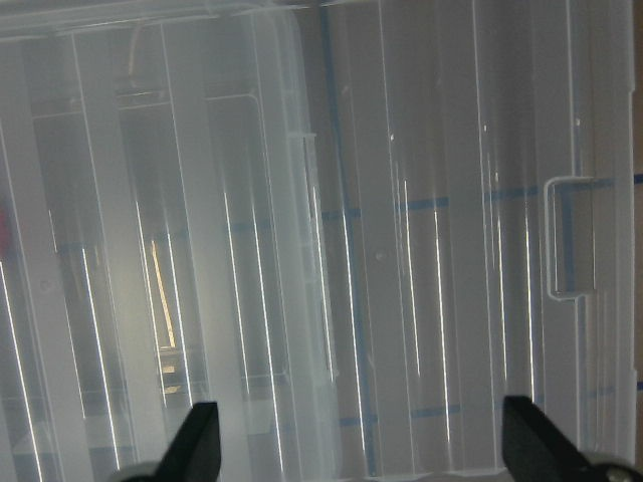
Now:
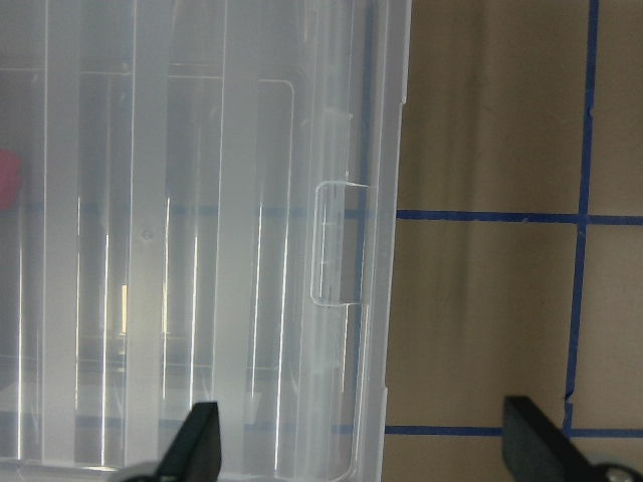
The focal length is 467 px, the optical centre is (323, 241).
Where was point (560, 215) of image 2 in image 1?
hidden
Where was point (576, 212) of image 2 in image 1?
hidden
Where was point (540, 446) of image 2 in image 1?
on the gripper
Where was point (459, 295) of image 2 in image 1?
hidden
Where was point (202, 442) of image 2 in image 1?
on the gripper
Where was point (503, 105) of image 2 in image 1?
hidden
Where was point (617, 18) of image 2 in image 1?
out of view
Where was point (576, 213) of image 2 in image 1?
hidden
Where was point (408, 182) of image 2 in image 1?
hidden
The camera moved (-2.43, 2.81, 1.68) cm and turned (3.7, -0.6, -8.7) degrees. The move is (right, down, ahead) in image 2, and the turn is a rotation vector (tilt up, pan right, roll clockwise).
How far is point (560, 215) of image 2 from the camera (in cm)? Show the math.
Match in image 1: hidden, so can't triangulate
Depth: about 49.8 cm
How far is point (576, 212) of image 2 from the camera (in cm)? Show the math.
Match in image 1: hidden, so can't triangulate
Depth: about 49.8 cm
